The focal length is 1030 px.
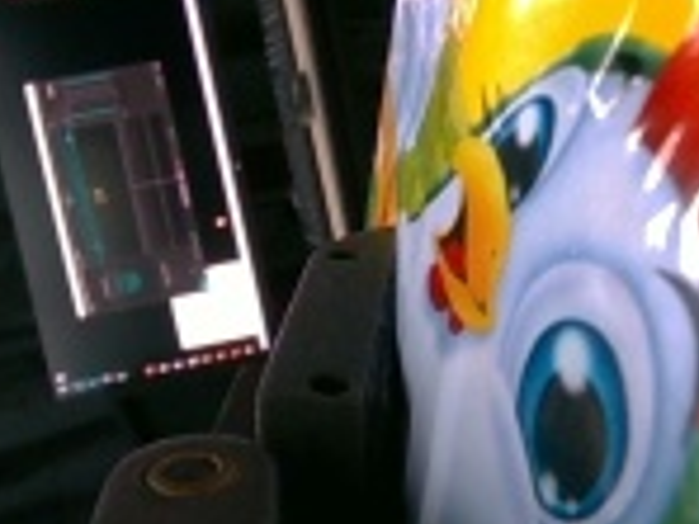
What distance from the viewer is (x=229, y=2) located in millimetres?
2054

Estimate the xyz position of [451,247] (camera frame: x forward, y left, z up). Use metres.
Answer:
(0.091, -0.009, 0.001)

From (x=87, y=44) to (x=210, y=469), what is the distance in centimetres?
175.0

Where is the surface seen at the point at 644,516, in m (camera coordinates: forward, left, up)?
(0.065, -0.020, -0.017)

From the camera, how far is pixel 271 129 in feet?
6.139

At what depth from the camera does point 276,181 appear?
1.871 m

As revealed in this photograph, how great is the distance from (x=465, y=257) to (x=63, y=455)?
2286 millimetres

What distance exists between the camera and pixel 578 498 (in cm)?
7.1

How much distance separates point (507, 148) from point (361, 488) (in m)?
0.034

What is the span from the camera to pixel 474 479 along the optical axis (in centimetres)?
8.4

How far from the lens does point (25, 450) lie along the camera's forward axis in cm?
223.9

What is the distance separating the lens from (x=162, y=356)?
177.3 centimetres

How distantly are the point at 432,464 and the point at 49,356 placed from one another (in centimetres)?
177.7

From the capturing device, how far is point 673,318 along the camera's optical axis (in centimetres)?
6.4

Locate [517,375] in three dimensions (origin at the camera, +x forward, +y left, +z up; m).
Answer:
(0.079, -0.013, -0.009)

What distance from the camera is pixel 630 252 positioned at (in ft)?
0.222
